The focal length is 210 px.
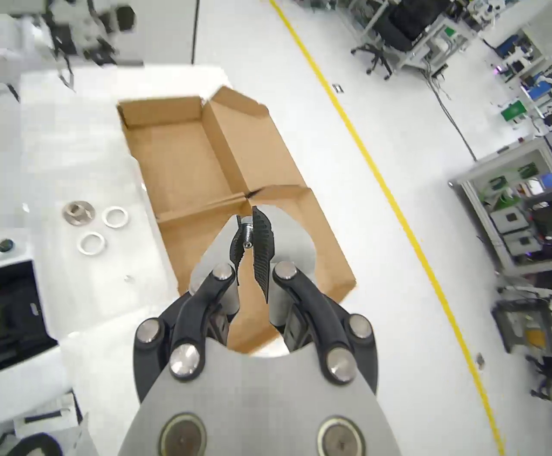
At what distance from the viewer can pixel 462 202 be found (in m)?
2.33

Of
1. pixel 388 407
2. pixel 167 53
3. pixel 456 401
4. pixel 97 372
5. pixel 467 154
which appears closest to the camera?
pixel 97 372

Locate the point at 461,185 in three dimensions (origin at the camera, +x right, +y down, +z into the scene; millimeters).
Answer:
(2325, -420, 2320)

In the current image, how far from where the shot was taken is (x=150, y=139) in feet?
1.81

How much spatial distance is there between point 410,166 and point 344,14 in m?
2.78

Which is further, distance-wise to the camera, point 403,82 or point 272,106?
point 403,82

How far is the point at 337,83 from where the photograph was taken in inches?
89.67

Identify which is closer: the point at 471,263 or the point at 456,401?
the point at 456,401

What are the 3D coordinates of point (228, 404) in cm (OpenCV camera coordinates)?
(-0.9, 4.6, 5.0)

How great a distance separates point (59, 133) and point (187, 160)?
306mm

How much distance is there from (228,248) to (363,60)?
12.013ft

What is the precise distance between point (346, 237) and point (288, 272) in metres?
1.61

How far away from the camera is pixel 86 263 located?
41.4cm

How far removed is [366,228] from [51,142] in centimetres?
182.0

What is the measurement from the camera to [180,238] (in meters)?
0.50

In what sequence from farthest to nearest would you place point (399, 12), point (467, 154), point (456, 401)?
point (467, 154), point (399, 12), point (456, 401)

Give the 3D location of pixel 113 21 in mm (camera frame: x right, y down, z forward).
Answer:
(-299, -390, 373)

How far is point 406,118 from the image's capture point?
8.357ft

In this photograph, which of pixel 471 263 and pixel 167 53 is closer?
pixel 167 53

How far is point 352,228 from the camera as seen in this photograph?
163.1cm

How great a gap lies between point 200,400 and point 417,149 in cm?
310.2

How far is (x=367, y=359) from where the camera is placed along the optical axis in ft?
0.20

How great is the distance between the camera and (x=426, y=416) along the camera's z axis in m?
1.31
